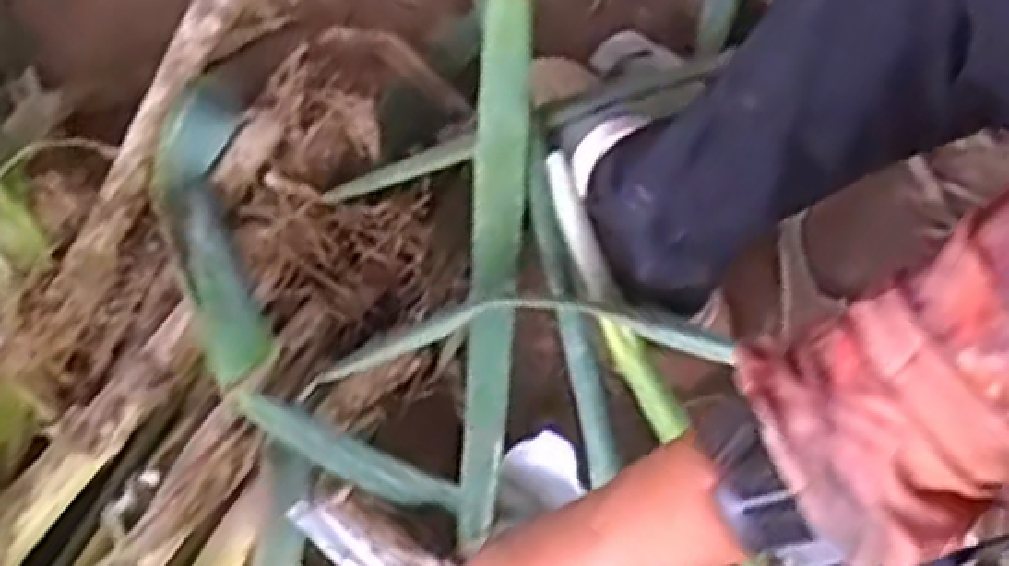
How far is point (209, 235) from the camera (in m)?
0.641
